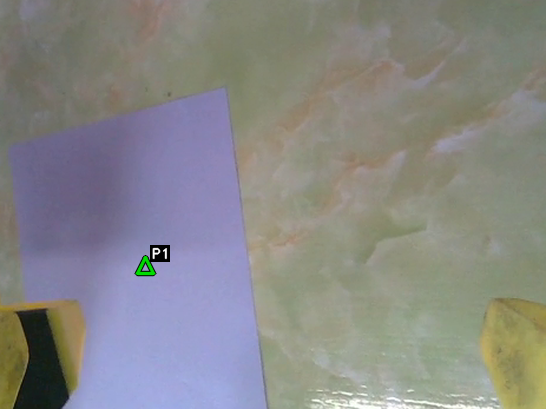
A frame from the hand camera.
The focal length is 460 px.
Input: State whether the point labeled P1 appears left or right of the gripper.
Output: left
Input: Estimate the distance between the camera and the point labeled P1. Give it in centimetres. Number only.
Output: 24.6
